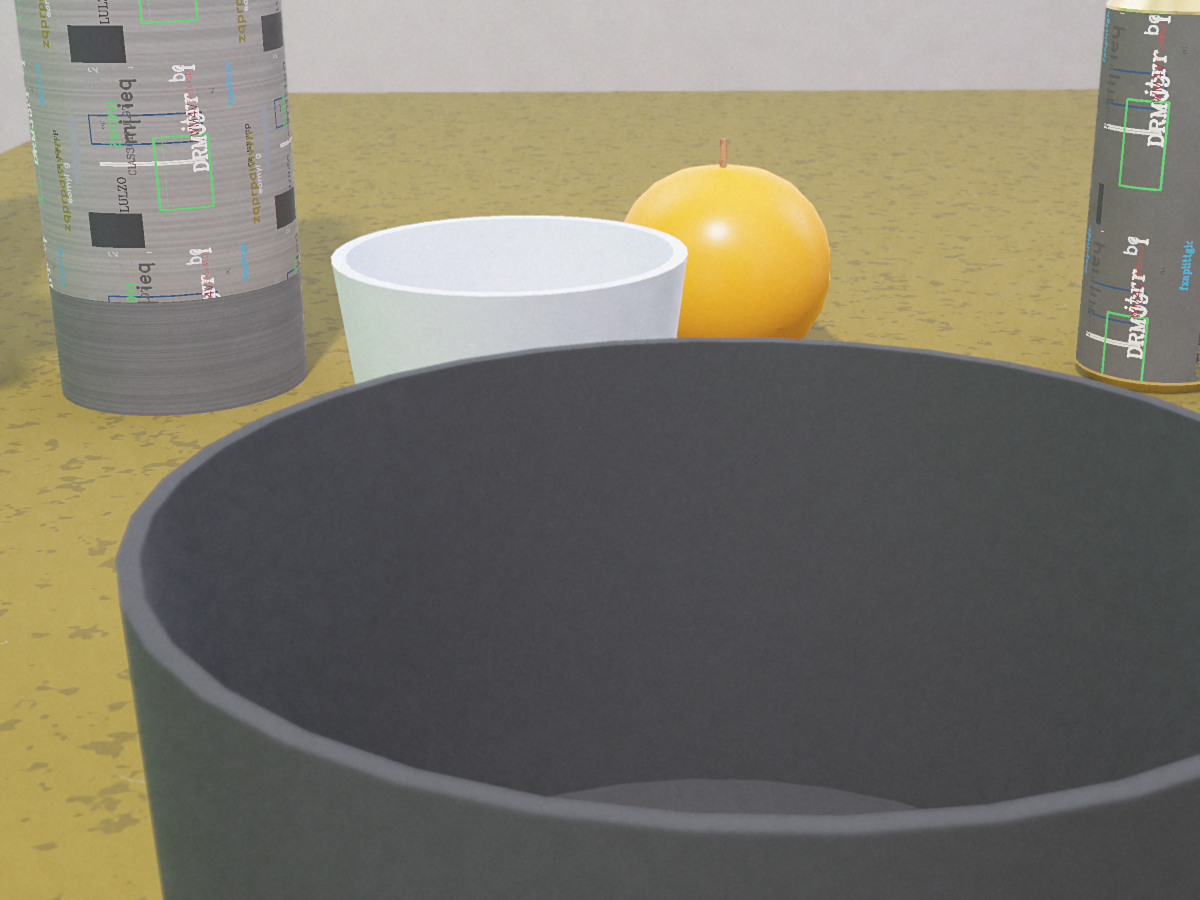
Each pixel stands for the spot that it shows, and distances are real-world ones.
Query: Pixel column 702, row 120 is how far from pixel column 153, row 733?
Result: 1039 mm
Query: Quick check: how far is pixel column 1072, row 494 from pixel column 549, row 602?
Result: 99 mm
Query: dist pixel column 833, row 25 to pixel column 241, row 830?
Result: 2962 mm
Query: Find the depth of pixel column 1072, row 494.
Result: 293 mm
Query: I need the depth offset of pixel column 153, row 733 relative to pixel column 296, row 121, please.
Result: -1013 mm
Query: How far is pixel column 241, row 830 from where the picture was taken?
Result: 186 mm
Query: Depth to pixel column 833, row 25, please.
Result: 3003 mm
